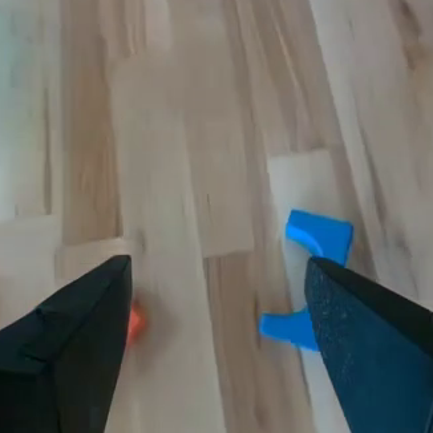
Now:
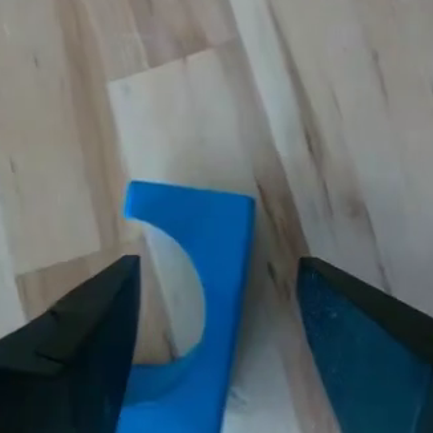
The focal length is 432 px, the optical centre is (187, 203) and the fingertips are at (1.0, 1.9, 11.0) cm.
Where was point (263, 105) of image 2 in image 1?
[354, 182]
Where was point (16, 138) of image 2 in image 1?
[211, 183]
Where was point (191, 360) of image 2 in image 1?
[302, 314]
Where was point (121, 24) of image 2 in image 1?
[278, 130]
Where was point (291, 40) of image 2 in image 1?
[372, 150]
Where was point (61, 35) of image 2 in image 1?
[242, 132]
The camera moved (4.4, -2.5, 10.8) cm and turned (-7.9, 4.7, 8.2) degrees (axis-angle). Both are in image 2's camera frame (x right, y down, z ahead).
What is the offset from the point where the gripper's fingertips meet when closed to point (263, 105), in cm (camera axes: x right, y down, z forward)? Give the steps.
In image 1: (354, 182)
Lens distortion: small
Without the rotation = (354, 182) rotated by (7.9, -4.7, -8.2) degrees = (309, 102)
Shift in x = 309 - 263 = 46 px
Pixels from centre = 309 - 187 = 122 px
Depth = (focal length * move right - pixels from centre * move ahead) / shift = (432 * 4.4 - 122 * 10.8) / 46 = (1900.8 - 1317.6) / 46 = 583.2 / 46 = 12.7 cm
Right of the camera = (x - centre x) * depth / focal length = (263 - 187) * 12.7 / 432 = 2.2 cm
Down from the camera = (y - centre y) * depth / focal length = (105 - 203) * 12.7 / 432 = -2.9 cm
From the fingertips = (right, down, depth) - fingertips = (2.2, -2.9, 12.7) - (1.0, 1.9, 11.0) = (1.2, -4.8, 1.7) cm
Between the fingers? no
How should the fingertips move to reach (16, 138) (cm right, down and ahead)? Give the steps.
In image 1: (211, 183)
Lens distortion: small
Without the rotation = (211, 183) rotated by (7.9, -4.7, -8.2) degrees = (168, 122)
Shift in x = 168 - 16 = 152 px
Pixels from centre = 168 - 187 = -19 px
Depth = (focal length * move right - pixels from centre * move ahead) / shift = (432 * 4.4 - (-19) * 10.8) / 152 = (1900.8 - (-205.2)) / 152 = 2106 / 152 = 13.9 cm
Right of the camera = (x - centre x) * depth / focal length = (16 - 187) * 13.9 / 432 = -5.5 cm
Down from the camera = (y - centre y) * depth / focal length = (138 - 203) * 13.9 / 432 = -2.1 cm
From the fingertips = (right, down, depth) - fingertips = (-5.5, -2.1, 13.9) - (1.0, 1.9, 11.0) = (-6.5, -4.0, 2.9) cm
Between the fingers? no
